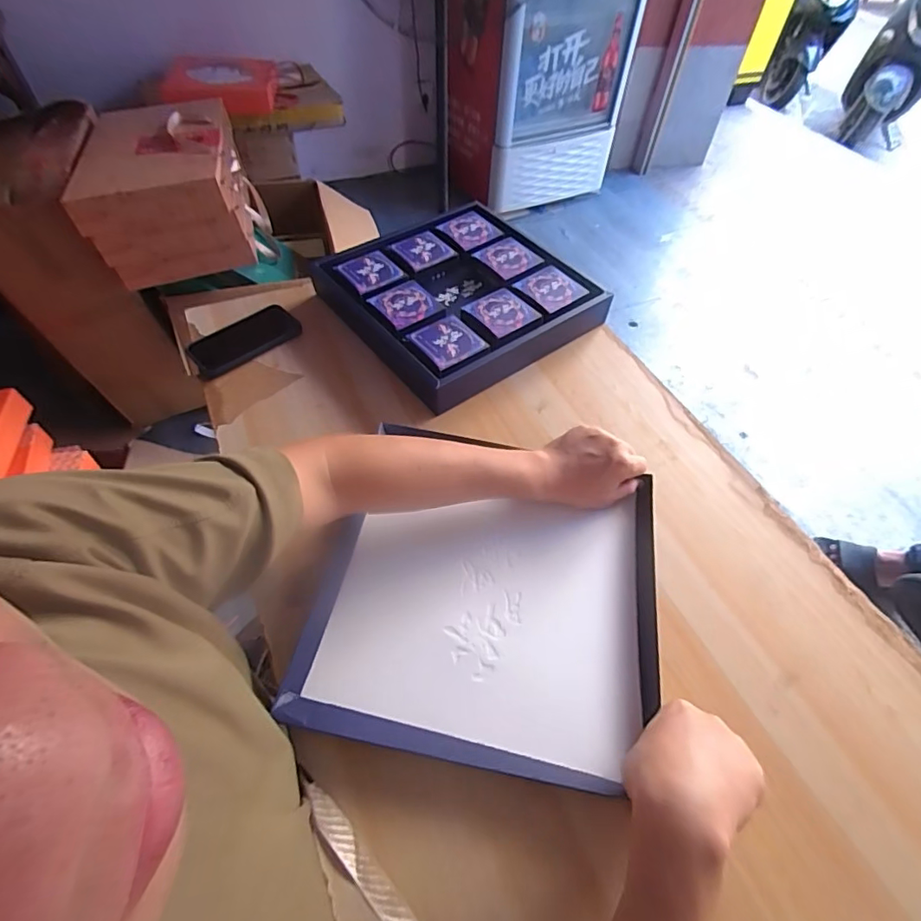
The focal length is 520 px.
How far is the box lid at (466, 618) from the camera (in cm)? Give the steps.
Endpoints: (273, 700), (659, 698)
Real span ~ 42.1 cm
Span in pixels = sqrt((659 - 273)**2 + (700 - 698)**2) = 386 px
Depth = focal length * real span / span in pixels = 520 * 42.1 / 386 = 56.7 cm
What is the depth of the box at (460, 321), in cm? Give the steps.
Endpoints: (310, 271), (612, 300)
Real span ~ 49.4 cm
Span in pixels = sqrt((612 - 310)**2 + (300 - 271)**2) = 303 px
Depth = focal length * real span / span in pixels = 520 * 49.4 / 303 = 84.8 cm
